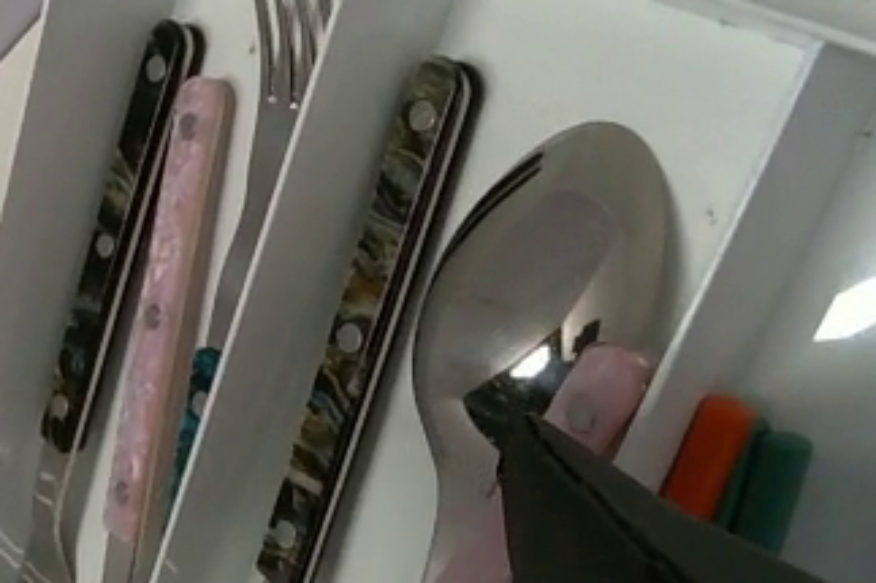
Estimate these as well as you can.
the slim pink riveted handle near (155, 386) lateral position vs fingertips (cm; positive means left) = 2.7
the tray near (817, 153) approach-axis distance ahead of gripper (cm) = 3.2
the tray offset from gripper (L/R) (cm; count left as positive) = -8.1
